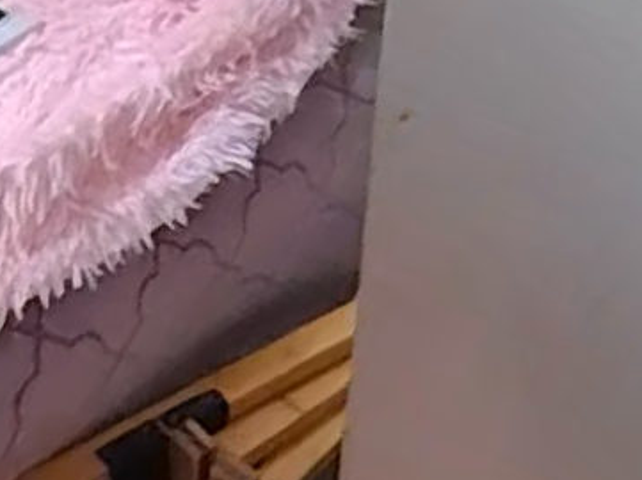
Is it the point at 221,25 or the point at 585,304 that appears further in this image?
the point at 221,25

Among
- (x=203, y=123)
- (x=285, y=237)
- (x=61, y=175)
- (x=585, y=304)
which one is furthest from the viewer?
(x=285, y=237)

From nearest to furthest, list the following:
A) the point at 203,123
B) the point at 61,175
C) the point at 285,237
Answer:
the point at 61,175 → the point at 203,123 → the point at 285,237

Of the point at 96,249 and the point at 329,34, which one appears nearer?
the point at 96,249

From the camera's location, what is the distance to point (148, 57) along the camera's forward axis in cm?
84.6

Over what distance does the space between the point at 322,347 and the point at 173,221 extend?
0.183 m

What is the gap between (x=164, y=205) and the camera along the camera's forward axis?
79.4 centimetres

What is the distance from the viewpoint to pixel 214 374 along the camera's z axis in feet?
2.934

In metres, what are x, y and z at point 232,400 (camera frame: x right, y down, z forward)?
(-0.067, 0.122, 0.896)

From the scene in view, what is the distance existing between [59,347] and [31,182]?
10.7 centimetres

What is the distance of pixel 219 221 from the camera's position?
2.732ft

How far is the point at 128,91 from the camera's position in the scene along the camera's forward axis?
0.789 meters

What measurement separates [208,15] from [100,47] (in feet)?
0.281

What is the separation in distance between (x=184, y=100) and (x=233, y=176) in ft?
0.209

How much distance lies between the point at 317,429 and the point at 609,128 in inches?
22.17

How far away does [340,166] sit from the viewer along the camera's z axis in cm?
92.9

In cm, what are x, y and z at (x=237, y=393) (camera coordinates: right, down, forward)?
(-6.3, 11.6, 89.4)

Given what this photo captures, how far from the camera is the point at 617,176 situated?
38.0cm

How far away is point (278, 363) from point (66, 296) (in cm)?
21.2

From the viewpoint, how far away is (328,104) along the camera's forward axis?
0.934 m

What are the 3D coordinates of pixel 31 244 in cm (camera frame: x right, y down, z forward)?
(-18.1, 0.3, 73.2)

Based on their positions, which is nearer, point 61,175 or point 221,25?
point 61,175

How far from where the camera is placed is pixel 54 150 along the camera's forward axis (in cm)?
74.9
